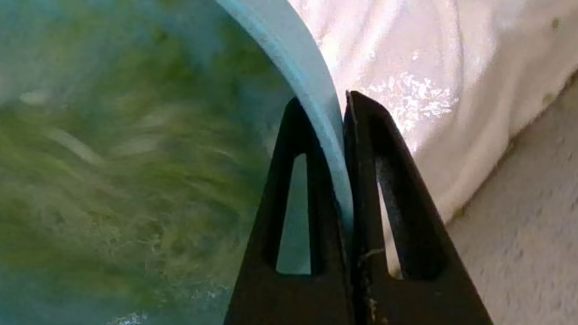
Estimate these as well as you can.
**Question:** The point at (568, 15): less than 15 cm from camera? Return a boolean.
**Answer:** False

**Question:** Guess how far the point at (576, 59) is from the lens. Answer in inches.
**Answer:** 14.6 in from the camera.

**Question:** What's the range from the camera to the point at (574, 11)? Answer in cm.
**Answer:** Depth: 36.7 cm.

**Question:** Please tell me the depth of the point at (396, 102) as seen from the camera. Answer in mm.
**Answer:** That's 387 mm.

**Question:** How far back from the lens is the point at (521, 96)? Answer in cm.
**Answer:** Approximately 38.1 cm.

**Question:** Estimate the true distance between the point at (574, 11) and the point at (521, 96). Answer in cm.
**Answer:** 6.5 cm or so.

